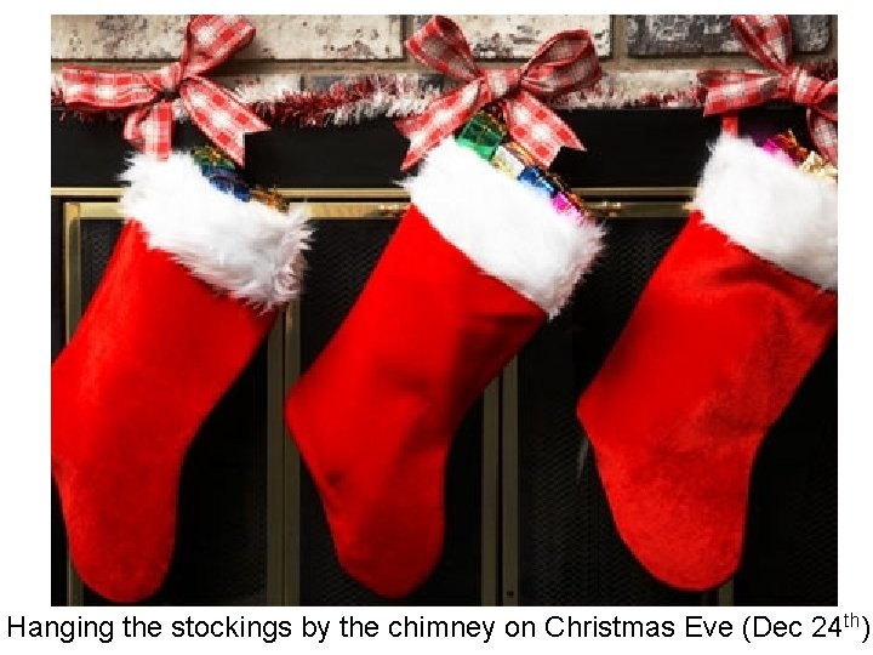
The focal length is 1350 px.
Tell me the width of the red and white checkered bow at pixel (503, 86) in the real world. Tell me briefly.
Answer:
Roughly 0.19 m.
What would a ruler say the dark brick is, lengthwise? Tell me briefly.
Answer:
Maybe 0.19 m.
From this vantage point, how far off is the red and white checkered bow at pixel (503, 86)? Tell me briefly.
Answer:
Estimated at 1.22 m.
